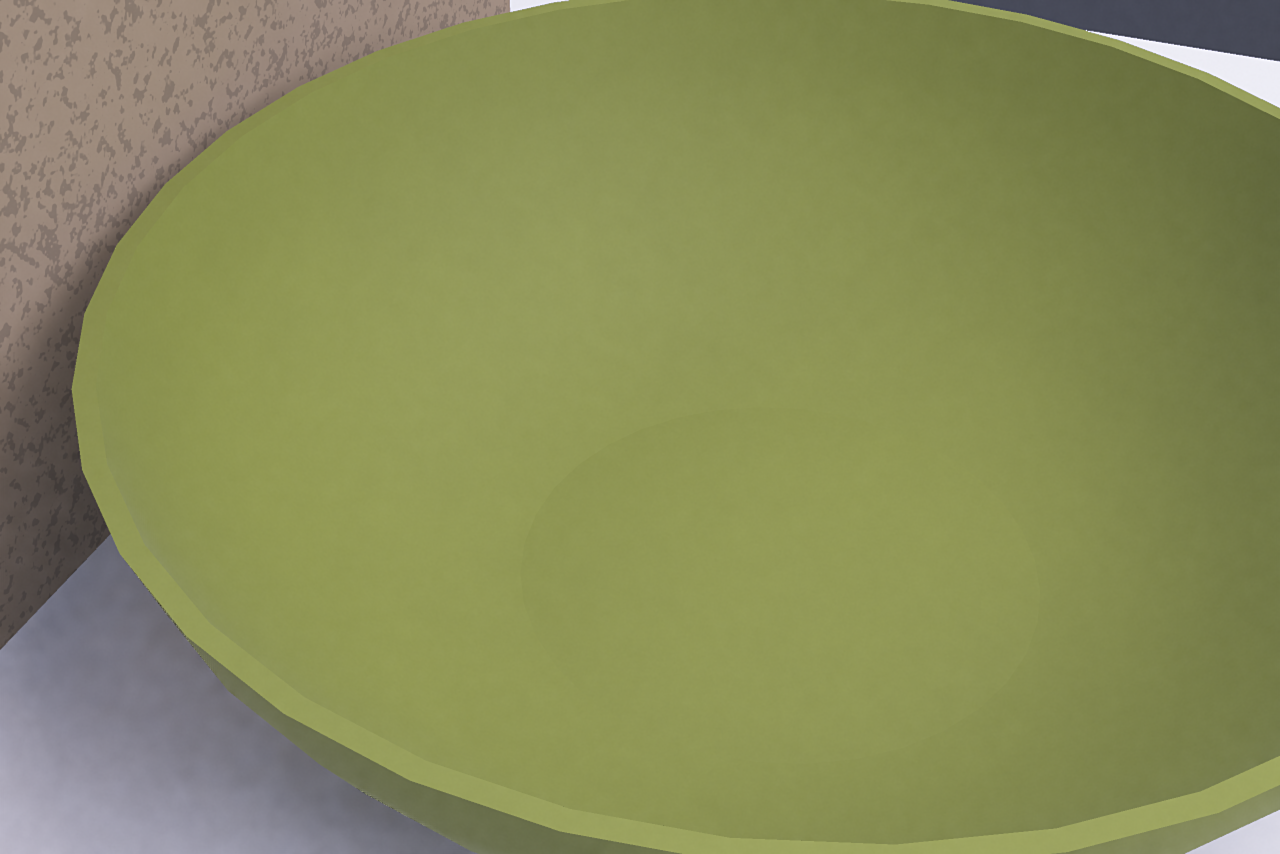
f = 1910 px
Q: How far does the point at x=929, y=780 lie from the point of view of this shot?
A: Approximately 25.8 cm.
Q: I'd like the distance from the camera to the bowl at x=725, y=430.
A: The depth is 31.8 cm.
Q: depth check: the point at x=590, y=275 vs the point at x=382, y=785, which is farther
A: I'd go with the point at x=590, y=275.
Q: Camera-to-point at x=596, y=290 range?
A: It's 33.2 cm away.
Q: Tell me the distance from the camera to the point at x=540, y=811.
A: About 19.2 cm from the camera.
Q: Tell me the distance from the viewpoint to the point at x=1215, y=119.
A: Approximately 30.9 cm.
Q: Checking: how far is the point at x=1181, y=135 from my camera right now?
A: 31.4 cm.
